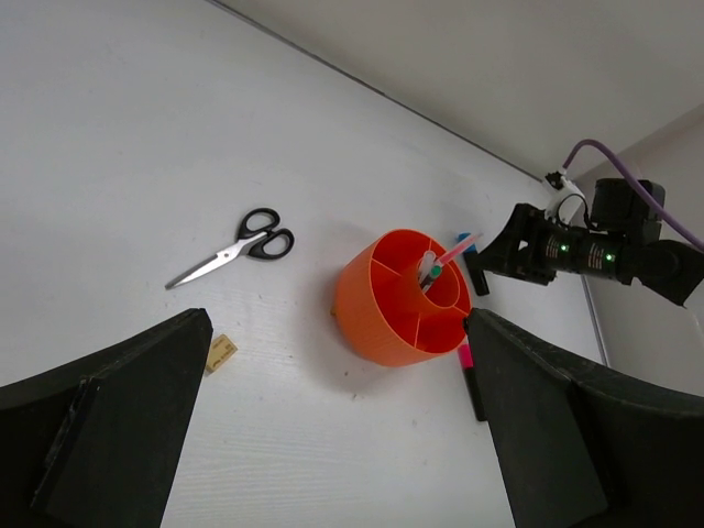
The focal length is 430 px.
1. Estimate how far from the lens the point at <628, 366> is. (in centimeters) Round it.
83
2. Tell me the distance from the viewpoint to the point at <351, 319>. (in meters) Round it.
0.47
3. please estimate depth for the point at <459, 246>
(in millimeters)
457
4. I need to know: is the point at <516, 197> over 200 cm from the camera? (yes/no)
no
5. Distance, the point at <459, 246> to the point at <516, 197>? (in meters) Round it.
0.48
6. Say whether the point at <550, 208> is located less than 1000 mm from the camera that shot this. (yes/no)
yes
